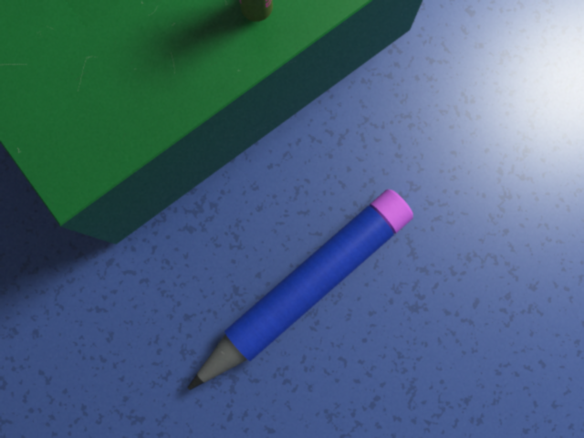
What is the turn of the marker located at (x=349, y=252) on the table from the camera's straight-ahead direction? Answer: Approximately 50°.
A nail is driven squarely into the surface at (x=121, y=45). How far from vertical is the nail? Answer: Approximately 0°.
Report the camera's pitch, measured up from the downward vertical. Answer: Approximately 6°.
